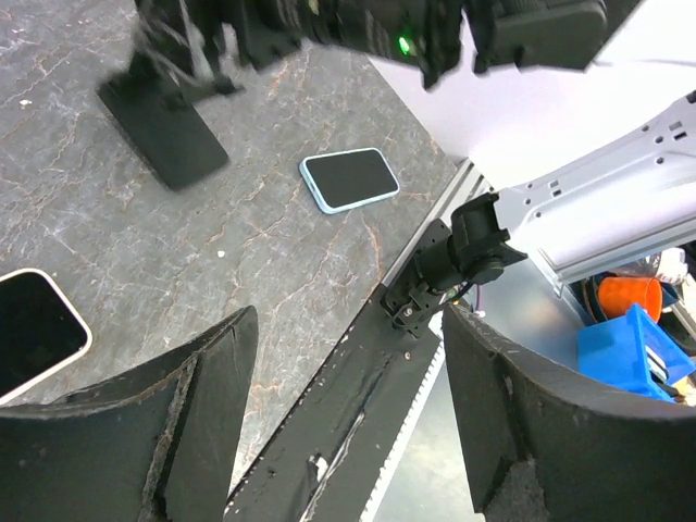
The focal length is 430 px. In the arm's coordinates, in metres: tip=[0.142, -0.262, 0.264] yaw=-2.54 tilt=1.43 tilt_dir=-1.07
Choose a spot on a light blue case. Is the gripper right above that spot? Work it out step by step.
Light blue case: at (306, 173)
Spot straight below the gripper: (164, 418)
Error right in the image ≈ 0.102 m
Error up in the image ≈ 0.290 m
Image right, in the arm's axes = (cos(yaw), sin(yaw)) = (cos(-2.54), sin(-2.54)) = (-0.824, -0.566)
Image up, in the arm's axes = (-sin(yaw), cos(yaw)) = (0.566, -0.824)
Move = error right × image right + error up × image up = 0.102 × (-0.824, -0.566) + 0.290 × (0.566, -0.824) = (0.080, -0.297) m
Target = tip + move = (0.142, -0.262) + (0.080, -0.297) = (0.222, -0.559) m
Distance to move = √(0.080² + (-0.297)²) = 0.308 m
Lined up (within 0.02 m)? 0.308 ≥ 0.02, so no
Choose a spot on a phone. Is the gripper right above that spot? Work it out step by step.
Phone: at (346, 179)
Spot straight below the gripper: (164, 418)
Error right in the image ≈ 0.159 m
Error up in the image ≈ 0.306 m
Image right, in the arm's axes = (cos(yaw), sin(yaw)) = (cos(-2.54), sin(-2.54)) = (-0.824, -0.566)
Image up, in the arm's axes = (-sin(yaw), cos(yaw)) = (0.566, -0.824)
Move = error right × image right + error up × image up = 0.159 × (-0.824, -0.566) + 0.306 × (0.566, -0.824) = (0.042, -0.342) m
Target = tip + move = (0.142, -0.262) + (0.042, -0.342) = (0.184, -0.604) m
Distance to move = √(0.042² + (-0.342)²) = 0.345 m
Lined up (within 0.02 m)? 0.345 ≥ 0.02, so no
